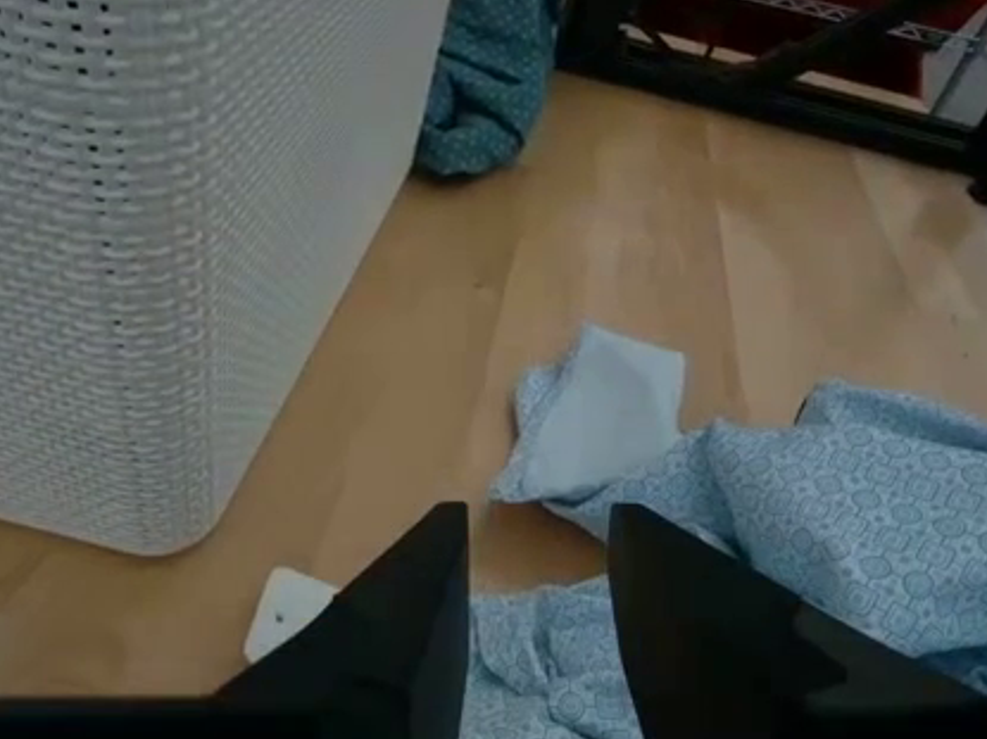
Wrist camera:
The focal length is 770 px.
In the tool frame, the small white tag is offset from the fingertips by 68 mm left, 88 mm down and 117 mm forward.
